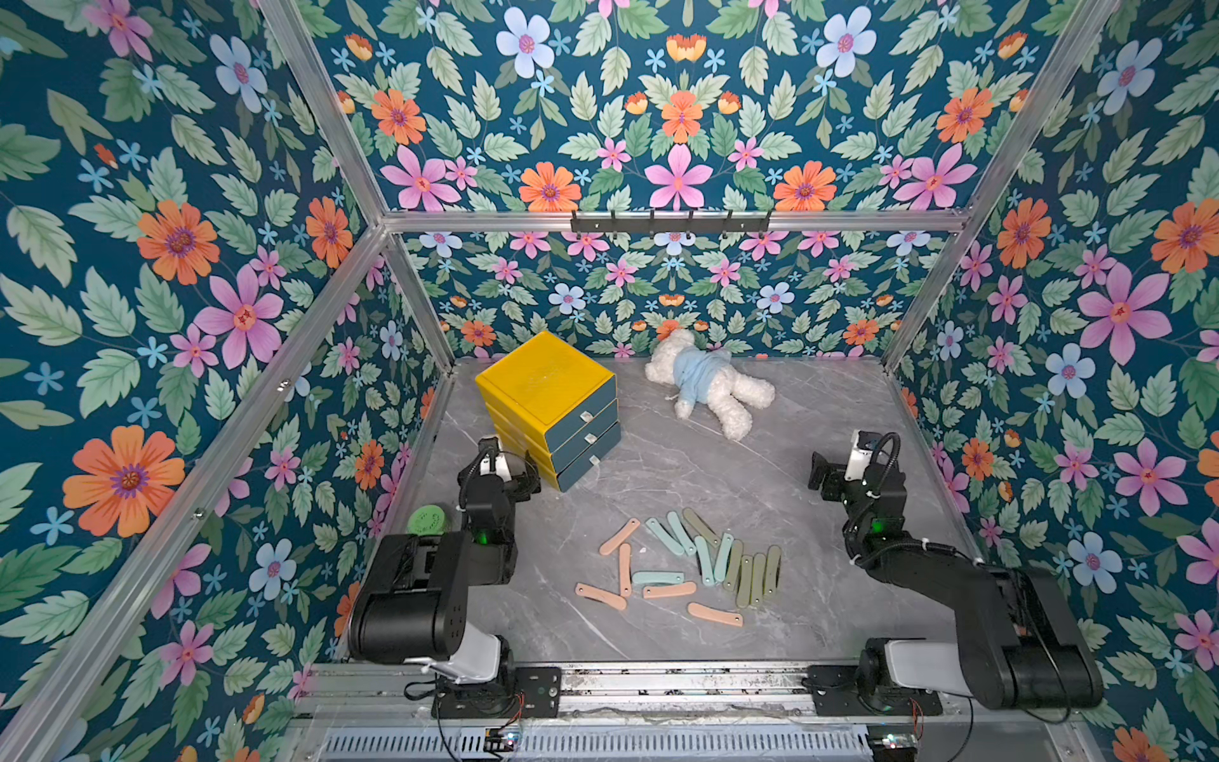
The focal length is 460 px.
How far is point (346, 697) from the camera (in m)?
0.762
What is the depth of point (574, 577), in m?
0.877
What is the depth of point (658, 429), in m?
1.092
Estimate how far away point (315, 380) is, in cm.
79.5
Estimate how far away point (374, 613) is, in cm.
45.1
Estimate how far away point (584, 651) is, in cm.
79.9
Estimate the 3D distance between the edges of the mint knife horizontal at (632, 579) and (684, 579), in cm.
9.8
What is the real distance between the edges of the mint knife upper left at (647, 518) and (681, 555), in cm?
9.5
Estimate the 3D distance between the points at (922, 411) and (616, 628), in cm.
88.3
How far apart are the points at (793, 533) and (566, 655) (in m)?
0.483
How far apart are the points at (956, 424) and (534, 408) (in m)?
0.908
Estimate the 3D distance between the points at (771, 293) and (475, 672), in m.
0.954
